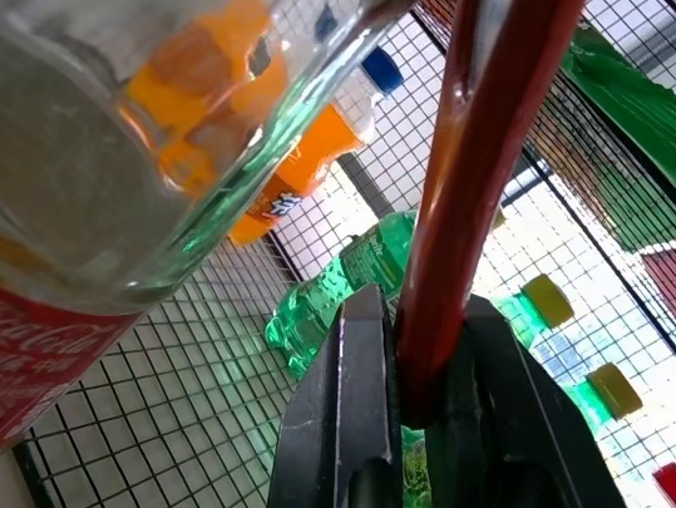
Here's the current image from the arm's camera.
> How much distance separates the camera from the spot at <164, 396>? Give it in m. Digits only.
0.220
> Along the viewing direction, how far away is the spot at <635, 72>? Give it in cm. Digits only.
16.1
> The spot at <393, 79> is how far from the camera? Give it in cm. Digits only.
32.9
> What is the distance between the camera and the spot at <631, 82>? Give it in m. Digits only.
0.162
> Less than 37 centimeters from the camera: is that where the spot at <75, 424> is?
yes
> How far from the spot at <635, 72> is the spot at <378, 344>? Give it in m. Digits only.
0.147
